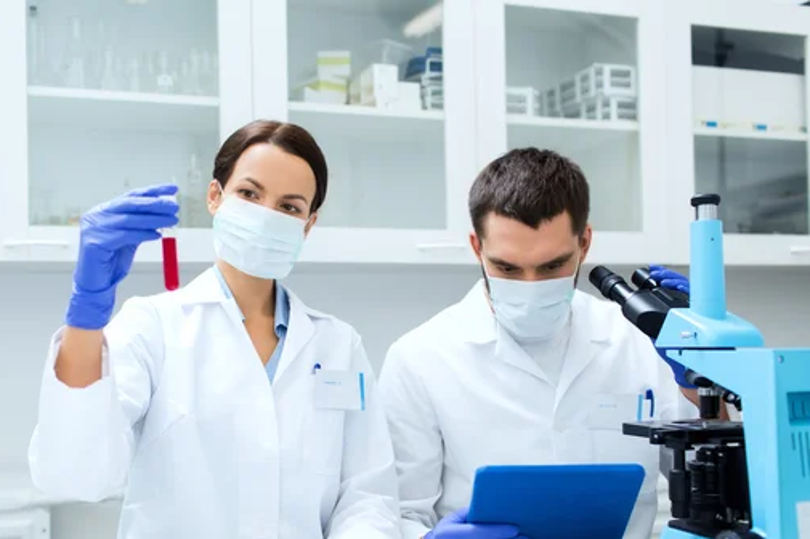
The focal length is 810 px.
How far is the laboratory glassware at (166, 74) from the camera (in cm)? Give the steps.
Edge pixels: (165, 51), (165, 93)
Real size: about 10.8 cm
Apparent size = 93 - 51 = 42 px
Distance from the camera = focal length * real size / apparent size = 810 * 10.8 / 42 = 208.3 cm
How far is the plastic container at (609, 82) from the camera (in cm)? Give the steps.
Edge pixels: (573, 80), (636, 77)
Real size: about 18.5 cm
Apparent size = sqrt((636 - 573)^2 + (80 - 77)^2) = 63 px
Distance from the camera = focal length * real size / apparent size = 810 * 18.5 / 63 = 237.9 cm
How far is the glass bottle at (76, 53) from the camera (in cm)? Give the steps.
Edge pixels: (75, 17), (75, 87)
Real size: about 17.5 cm
Apparent size = 87 - 17 = 70 px
Distance from the camera = focal length * real size / apparent size = 810 * 17.5 / 70 = 202.5 cm
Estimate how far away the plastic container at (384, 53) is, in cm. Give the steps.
Edge pixels: (362, 52), (412, 52)
Real size: about 13.9 cm
Apparent size = 412 - 362 = 50 px
Distance from the camera = focal length * real size / apparent size = 810 * 13.9 / 50 = 225.2 cm
